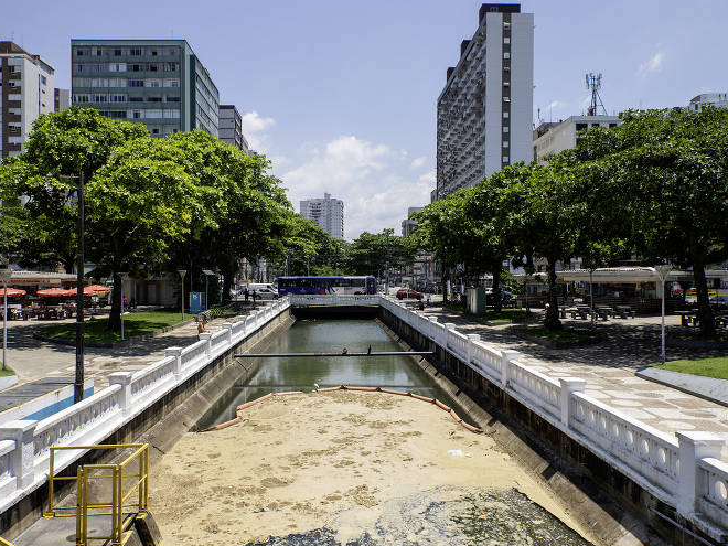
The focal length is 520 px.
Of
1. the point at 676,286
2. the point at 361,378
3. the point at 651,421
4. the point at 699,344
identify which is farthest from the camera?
the point at 676,286

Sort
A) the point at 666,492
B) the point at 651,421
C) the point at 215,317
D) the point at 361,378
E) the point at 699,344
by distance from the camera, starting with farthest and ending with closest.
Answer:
the point at 215,317 → the point at 361,378 → the point at 699,344 → the point at 651,421 → the point at 666,492

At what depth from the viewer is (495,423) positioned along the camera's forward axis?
15.3 m

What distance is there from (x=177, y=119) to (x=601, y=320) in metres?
67.8

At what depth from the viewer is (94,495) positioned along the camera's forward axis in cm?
947

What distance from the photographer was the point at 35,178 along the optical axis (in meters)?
22.2

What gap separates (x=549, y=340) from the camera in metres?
23.5

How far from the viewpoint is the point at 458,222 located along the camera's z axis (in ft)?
121

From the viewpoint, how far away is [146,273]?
36412 millimetres

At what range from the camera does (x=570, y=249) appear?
2678 cm

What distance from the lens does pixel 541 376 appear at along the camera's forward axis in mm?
12671

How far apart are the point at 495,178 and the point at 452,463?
26.2m

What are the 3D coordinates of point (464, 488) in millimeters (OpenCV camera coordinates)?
(2060, 4408, 10879)

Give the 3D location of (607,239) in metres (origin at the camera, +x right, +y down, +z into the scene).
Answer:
(11.99, -1.64, 26.49)

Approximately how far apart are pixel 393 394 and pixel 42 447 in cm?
1306

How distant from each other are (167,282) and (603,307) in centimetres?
3623

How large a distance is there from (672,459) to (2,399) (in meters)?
12.2

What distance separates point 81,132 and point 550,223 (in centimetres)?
2274

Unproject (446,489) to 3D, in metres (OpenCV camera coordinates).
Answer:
(1.66, 4.40, 10.78)

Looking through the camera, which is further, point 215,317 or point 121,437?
point 215,317

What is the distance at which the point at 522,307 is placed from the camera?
143 feet

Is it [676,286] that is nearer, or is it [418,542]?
[418,542]

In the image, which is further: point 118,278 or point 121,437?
point 118,278
